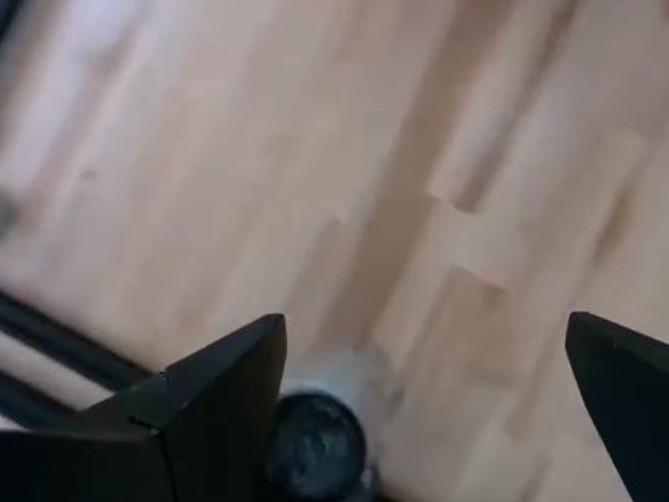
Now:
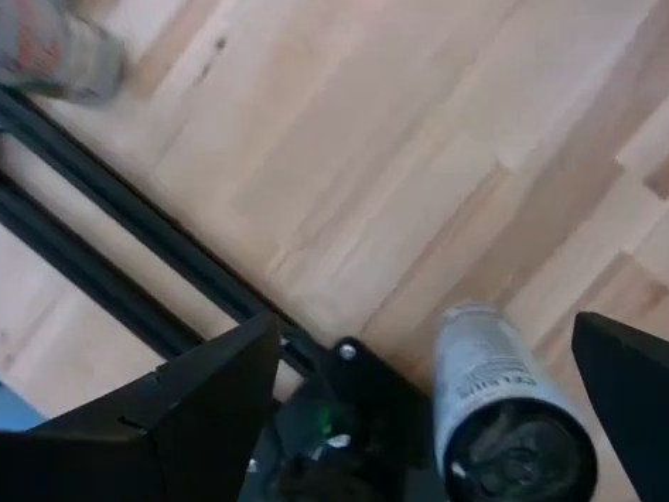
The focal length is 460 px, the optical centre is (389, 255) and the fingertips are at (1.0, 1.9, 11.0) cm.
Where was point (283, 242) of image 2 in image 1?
[168, 323]
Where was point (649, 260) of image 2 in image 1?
[476, 267]
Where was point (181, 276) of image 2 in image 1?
[80, 375]
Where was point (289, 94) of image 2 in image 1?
[153, 197]
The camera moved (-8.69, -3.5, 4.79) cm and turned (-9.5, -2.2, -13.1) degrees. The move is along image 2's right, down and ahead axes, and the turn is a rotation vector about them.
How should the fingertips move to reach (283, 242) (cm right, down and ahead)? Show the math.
In image 1: (168, 323)
Lens distortion: small
Corrected for the turn = (168, 323) rotated by (9.5, 2.2, 13.1) degrees = (189, 198)
Parallax in x = 189 - 283 = -94 px
Pixels from centre = 189 - 389 = -200 px
Depth = (focal length * move right - pixels from centre * move ahead) / parallax = (460 * (-8.69) - (-200) * 4.79) / (-94) = (-3997.4 - (-958)) / (-94) = -3039.4 / (-94) = 32.3 cm
Right of the camera = (x - centre x) * depth / focal length = (283 - 389) * 32.3 / 460 = -7.4 cm
Down from the camera = (y - centre y) * depth / focal length = (242 - 255) * 32.3 / 460 = -0.9 cm
Offset = (right, down, depth) - fingertips = (-7.4, -0.9, 32.3) - (1.0, 1.9, 11.0) = (-8.4, -2.8, 21.3) cm
If I closed now, would that point be between the fingertips? no
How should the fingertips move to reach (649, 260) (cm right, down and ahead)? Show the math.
In image 1: (476, 267)
Lens distortion: small
Corrected for the turn = (476, 267) rotated by (9.5, 2.2, 13.1) degrees = (499, 213)
Parallax in x = 499 - 649 = -150 px
Pixels from centre = 499 - 389 = 110 px
Depth = (focal length * move right - pixels from centre * move ahead) / parallax = (460 * (-8.69) - 110 * 4.79) / (-150) = (-3997.4 - 526.9) / (-150) = -4524.3 / (-150) = 30.2 cm
Right of the camera ≈ 17.3 cm
Down from the camera ≈ 0.3 cm
Offset = (right, down, depth) - fingertips = (17.3, 0.3, 30.2) - (1.0, 1.9, 11.0) = (16.3, -1.6, 19.2) cm
If I closed now, would that point be between the fingertips? no
